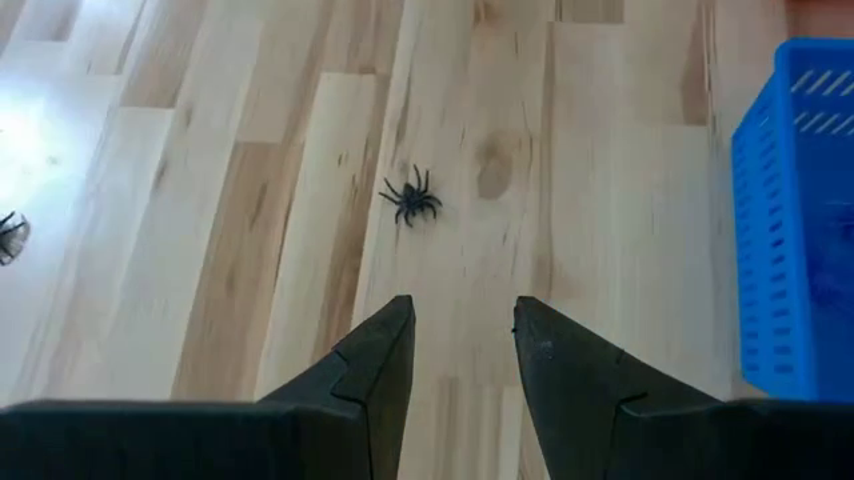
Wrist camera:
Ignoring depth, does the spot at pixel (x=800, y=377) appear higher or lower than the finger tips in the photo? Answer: Lower.
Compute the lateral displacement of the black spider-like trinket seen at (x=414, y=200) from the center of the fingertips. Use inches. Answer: 0.7 in left.
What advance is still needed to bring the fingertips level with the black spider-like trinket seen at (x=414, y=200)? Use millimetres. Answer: ~130 mm.
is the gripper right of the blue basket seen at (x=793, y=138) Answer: No.
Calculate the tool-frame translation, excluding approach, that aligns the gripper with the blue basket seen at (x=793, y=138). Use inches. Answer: 5.2 in right and 1.5 in up.
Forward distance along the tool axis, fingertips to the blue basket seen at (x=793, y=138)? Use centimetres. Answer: ~7.5 cm.
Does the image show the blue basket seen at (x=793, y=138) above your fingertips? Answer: Yes.
